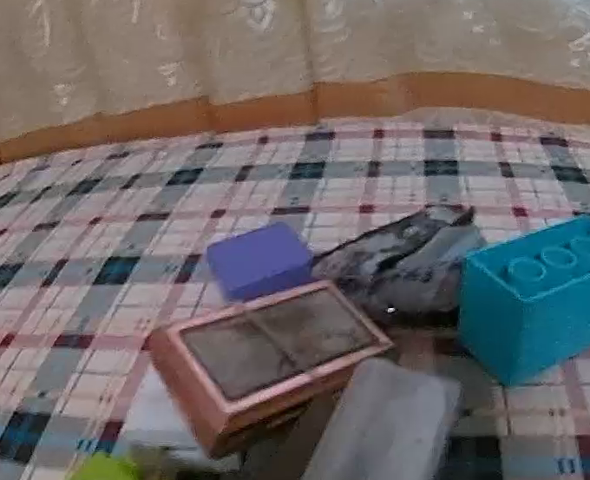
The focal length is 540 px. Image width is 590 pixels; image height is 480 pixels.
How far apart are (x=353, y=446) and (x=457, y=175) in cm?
20.4

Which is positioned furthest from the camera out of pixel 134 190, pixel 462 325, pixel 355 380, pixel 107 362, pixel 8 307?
pixel 134 190

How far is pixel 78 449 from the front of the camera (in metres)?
0.145

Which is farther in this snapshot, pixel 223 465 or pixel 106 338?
pixel 106 338

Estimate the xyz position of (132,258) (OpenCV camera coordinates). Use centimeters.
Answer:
(-7.4, 0.6, 23.4)

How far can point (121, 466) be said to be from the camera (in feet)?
0.355

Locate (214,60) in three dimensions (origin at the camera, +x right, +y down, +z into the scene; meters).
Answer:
(-0.050, -0.113, 0.315)

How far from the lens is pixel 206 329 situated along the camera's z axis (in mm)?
133

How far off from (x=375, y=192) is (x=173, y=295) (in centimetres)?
11.0

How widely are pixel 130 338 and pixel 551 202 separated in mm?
196

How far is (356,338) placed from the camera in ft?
0.473

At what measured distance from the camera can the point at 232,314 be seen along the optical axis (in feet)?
0.456

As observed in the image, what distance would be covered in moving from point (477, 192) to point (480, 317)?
118mm

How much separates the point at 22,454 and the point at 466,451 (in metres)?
0.137

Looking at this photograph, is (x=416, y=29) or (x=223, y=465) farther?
(x=416, y=29)

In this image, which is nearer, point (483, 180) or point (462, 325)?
point (462, 325)

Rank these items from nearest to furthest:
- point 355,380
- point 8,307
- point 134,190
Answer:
1. point 355,380
2. point 8,307
3. point 134,190

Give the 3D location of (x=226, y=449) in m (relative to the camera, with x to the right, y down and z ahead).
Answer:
(-0.017, 0.048, 0.116)

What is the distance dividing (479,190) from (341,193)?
67 mm

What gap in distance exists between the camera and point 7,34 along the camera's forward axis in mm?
318

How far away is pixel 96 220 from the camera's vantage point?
27.2 centimetres

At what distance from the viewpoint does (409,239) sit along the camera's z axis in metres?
0.164

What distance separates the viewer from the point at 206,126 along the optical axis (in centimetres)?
35.2
